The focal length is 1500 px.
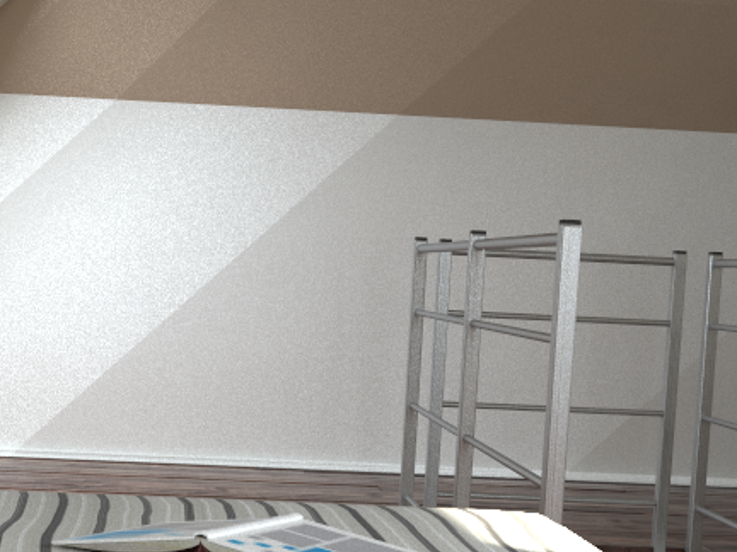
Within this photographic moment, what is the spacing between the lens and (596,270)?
18.3 ft

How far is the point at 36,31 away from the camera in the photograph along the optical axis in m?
5.16

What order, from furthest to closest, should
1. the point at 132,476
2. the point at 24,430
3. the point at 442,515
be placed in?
the point at 24,430 > the point at 132,476 > the point at 442,515

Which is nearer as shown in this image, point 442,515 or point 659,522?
point 442,515

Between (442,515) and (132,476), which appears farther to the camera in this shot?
(132,476)

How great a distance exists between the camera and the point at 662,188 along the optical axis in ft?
18.4

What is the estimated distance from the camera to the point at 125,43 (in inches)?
206

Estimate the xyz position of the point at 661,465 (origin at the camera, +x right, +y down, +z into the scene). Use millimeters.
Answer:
(807, 529, 4191)

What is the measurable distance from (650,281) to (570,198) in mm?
428

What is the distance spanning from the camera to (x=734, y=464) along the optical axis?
5.64 m

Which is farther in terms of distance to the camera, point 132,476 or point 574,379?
point 574,379

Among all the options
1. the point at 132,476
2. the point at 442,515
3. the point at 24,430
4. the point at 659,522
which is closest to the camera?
the point at 442,515

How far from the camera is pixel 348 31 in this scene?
5.26 meters

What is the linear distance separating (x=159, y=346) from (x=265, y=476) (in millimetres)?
626

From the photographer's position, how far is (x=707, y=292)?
163 inches

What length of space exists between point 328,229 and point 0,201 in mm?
1175

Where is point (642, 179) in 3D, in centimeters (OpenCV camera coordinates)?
(99, -34, 559)

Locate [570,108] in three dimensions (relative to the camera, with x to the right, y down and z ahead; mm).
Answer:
(718, -594, 5512)

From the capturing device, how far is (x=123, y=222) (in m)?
5.36

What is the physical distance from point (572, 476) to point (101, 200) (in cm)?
199

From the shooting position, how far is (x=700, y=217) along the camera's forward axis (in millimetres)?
5615

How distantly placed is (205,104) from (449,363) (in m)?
1.28

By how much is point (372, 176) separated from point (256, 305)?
626mm
